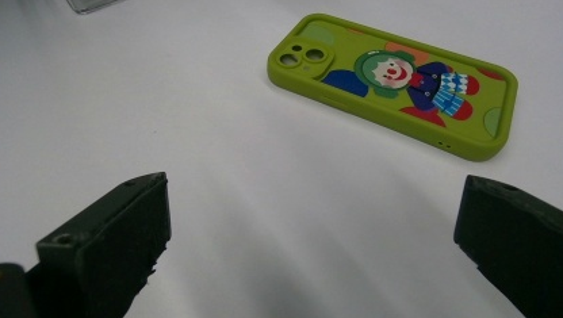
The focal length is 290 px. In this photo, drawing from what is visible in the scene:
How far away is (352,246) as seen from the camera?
141 millimetres

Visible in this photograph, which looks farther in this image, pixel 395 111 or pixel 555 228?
pixel 395 111

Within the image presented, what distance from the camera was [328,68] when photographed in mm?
193

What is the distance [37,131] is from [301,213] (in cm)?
17.5

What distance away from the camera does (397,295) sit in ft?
0.424

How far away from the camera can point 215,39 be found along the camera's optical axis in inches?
9.08

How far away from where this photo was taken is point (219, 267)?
138 mm

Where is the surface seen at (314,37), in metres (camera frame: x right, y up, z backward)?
(0.024, 0.088, -0.212)

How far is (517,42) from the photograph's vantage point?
219 mm

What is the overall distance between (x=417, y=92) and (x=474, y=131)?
0.129 feet

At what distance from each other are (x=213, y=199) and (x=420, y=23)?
0.697 ft

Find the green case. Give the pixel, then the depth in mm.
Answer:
[394, 81], 186 mm

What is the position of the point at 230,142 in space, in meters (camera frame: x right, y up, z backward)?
(-0.030, 0.010, -0.177)

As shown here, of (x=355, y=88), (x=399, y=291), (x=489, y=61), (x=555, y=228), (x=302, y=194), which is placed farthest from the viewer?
(x=489, y=61)

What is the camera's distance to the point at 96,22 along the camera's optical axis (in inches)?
9.79

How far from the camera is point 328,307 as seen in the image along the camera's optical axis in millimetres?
127

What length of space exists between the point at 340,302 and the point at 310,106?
0.116 meters

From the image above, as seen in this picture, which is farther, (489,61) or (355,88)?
(489,61)
